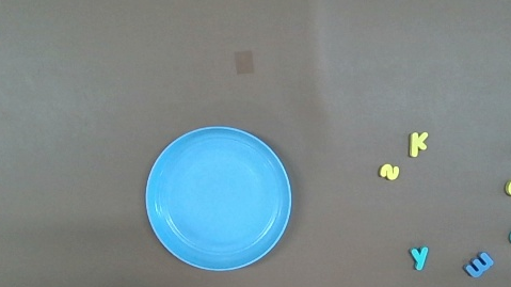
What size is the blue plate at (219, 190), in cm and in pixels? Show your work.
Actual size ~ 19.8 cm
Edge pixels: (145, 198), (290, 198)
Size in the image = 290 - 145 = 145 px
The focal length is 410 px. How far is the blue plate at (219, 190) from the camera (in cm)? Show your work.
Distance from the camera = focal length * actual size / size in the image = 410 * 19.8 / 145 = 56.0 cm
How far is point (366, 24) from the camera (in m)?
0.554
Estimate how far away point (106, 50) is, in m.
0.559
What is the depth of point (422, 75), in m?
0.564
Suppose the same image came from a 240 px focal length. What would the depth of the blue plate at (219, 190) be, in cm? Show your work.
Distance from the camera = focal length * actual size / size in the image = 240 * 19.8 / 145 = 32.8 cm
